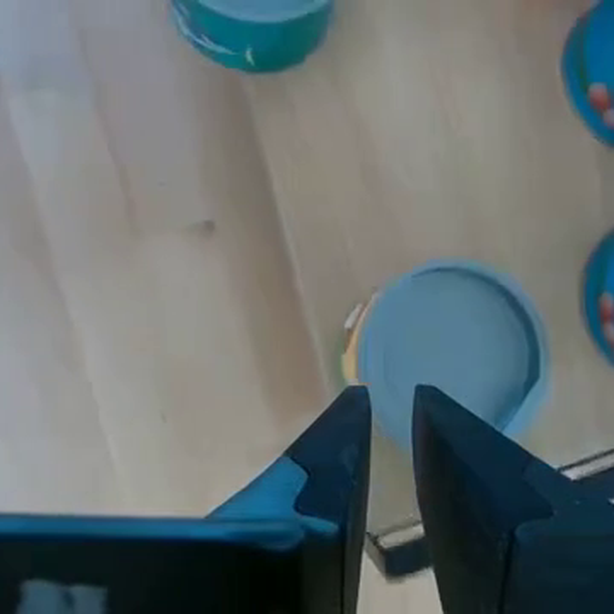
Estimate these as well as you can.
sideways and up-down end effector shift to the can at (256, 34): 1 inch to the left and 3 inches up.
